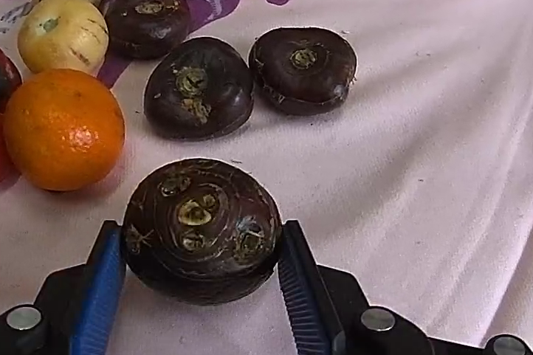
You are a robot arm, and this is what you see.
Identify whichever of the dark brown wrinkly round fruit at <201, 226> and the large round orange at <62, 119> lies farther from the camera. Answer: Looks like the large round orange.
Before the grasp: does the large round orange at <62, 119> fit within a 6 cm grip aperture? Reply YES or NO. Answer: YES.
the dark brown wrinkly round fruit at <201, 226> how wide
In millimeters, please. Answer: About 39 mm, judging by the image.
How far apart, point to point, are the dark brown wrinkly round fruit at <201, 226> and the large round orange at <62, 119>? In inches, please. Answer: It's about 2.6 in.
